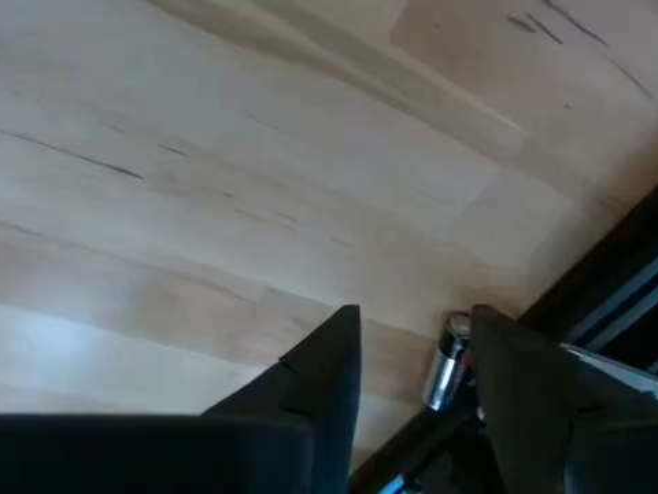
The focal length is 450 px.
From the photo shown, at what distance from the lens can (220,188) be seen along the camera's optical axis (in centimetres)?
13.4

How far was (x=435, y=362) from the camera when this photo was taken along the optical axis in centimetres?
18.4

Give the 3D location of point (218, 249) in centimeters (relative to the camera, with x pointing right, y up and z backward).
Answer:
(-3.5, -0.1, -14.8)

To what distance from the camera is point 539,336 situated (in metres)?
0.083

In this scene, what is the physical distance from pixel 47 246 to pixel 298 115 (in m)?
0.087

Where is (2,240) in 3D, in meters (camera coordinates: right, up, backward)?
(-0.096, 0.002, -0.141)

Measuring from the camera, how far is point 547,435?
64mm

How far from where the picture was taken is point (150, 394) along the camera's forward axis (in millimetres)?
191

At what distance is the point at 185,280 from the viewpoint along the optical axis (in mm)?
155

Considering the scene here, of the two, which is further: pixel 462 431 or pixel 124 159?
pixel 462 431

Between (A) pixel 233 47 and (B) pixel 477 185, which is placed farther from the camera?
(B) pixel 477 185

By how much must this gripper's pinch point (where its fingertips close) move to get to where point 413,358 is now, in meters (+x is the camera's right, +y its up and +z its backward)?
(0.015, -0.028, -0.082)

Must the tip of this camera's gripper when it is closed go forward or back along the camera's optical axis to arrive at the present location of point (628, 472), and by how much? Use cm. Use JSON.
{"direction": "back", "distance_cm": 6.2}

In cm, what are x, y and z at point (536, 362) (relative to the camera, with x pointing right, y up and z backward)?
(3.5, -1.9, -7.1)

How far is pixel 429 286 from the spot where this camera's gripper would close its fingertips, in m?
0.059

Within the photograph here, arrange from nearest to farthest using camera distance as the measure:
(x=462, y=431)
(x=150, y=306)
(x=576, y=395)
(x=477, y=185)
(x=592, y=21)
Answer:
1. (x=576, y=395)
2. (x=592, y=21)
3. (x=477, y=185)
4. (x=150, y=306)
5. (x=462, y=431)

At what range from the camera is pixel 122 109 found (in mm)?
119

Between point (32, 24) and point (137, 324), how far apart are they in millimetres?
98

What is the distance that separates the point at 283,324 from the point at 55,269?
0.248 ft

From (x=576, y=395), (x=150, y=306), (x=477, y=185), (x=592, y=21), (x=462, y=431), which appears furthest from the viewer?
(x=462, y=431)

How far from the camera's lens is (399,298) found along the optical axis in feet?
0.546

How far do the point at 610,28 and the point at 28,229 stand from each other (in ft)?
0.566

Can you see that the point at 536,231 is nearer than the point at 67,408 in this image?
Yes

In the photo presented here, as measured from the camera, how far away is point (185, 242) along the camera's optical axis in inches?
5.72

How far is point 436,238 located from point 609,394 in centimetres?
9.4

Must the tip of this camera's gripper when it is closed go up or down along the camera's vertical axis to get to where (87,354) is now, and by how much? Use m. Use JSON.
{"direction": "down", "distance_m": 0.020}

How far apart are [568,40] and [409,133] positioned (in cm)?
4.8
